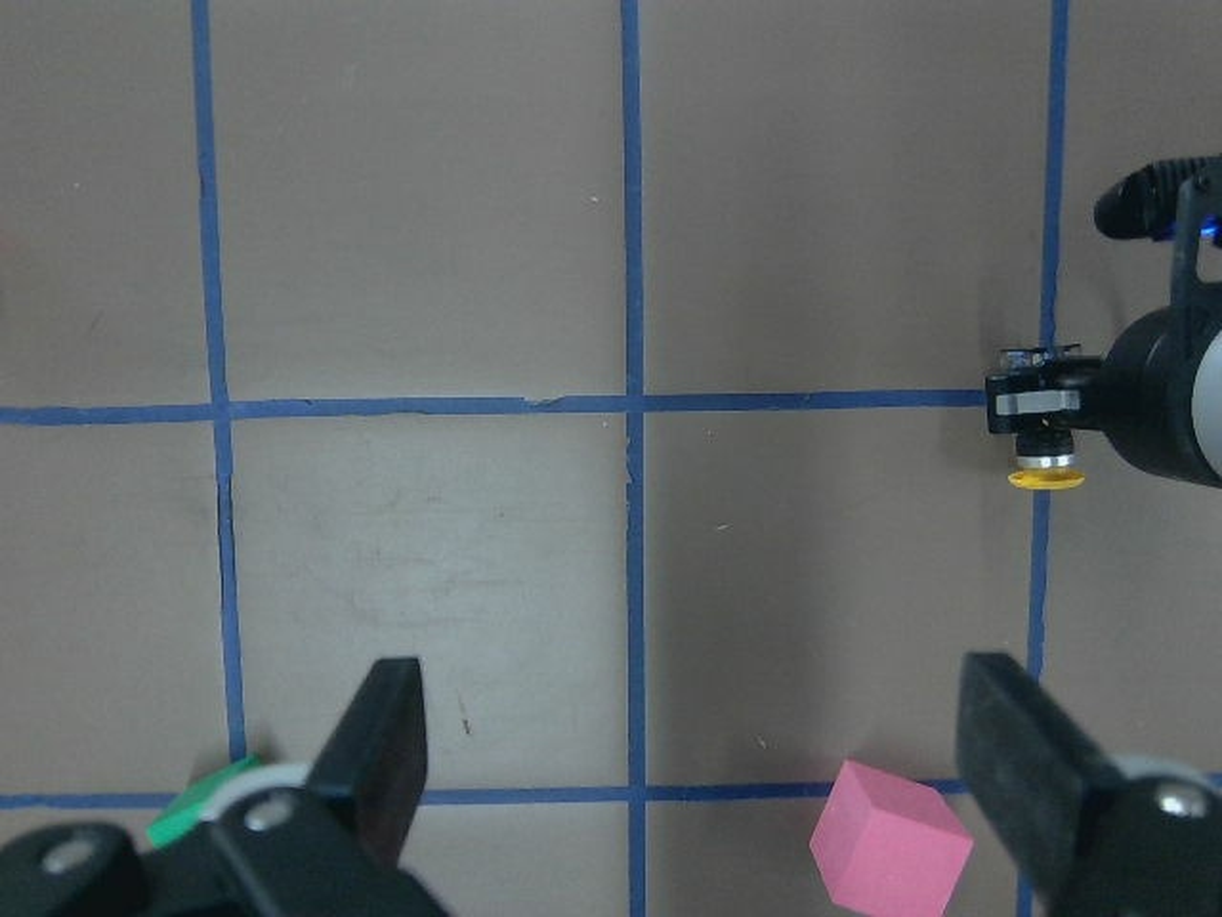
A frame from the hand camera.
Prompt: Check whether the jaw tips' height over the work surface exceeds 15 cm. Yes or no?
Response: yes

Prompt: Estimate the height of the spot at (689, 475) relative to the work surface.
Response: approximately 0.0 cm

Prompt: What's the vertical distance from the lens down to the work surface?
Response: approximately 51.6 cm

